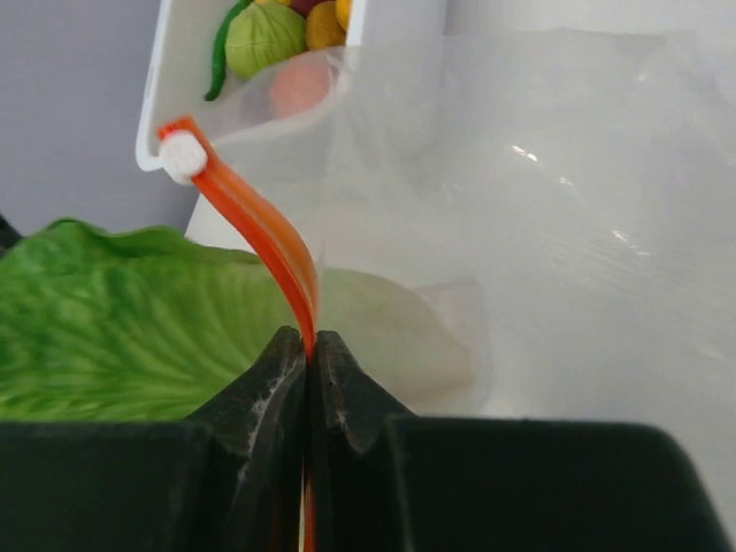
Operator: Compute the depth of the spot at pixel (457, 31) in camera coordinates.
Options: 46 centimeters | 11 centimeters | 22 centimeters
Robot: 46 centimeters
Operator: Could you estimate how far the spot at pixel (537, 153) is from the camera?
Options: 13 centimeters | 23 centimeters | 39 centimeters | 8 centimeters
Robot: 39 centimeters
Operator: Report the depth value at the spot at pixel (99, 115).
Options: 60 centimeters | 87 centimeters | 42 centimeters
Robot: 60 centimeters
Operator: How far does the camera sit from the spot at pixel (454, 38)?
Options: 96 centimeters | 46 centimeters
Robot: 46 centimeters
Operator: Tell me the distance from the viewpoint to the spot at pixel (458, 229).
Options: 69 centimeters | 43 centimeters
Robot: 43 centimeters
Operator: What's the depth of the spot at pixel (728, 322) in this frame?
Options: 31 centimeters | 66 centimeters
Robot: 31 centimeters
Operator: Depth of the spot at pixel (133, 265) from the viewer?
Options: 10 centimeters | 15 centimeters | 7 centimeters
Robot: 15 centimeters
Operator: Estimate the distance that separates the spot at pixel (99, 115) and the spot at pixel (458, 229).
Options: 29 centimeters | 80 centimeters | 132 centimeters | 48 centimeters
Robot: 48 centimeters
